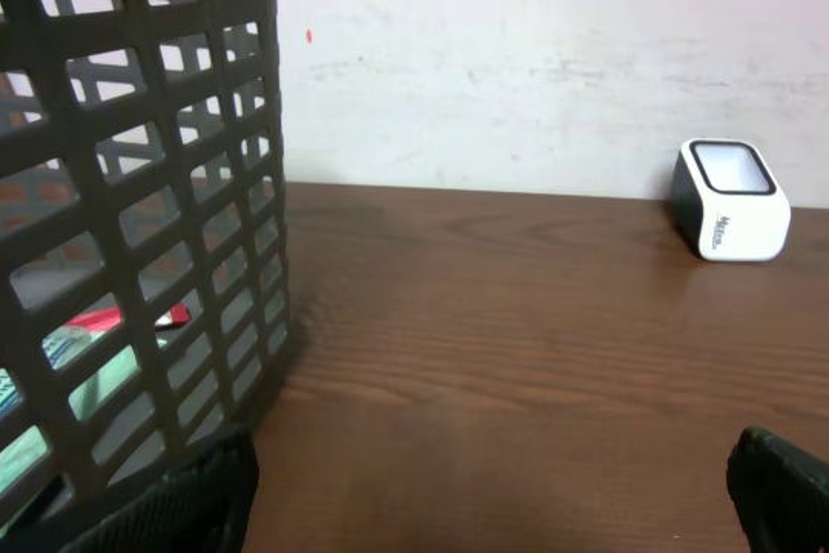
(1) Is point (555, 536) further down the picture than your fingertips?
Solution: Yes.
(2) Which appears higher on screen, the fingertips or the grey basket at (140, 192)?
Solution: The grey basket at (140, 192).
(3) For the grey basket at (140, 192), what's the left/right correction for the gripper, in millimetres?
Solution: Left 116 millimetres.
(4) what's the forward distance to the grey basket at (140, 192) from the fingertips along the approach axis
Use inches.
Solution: Around 4 inches.
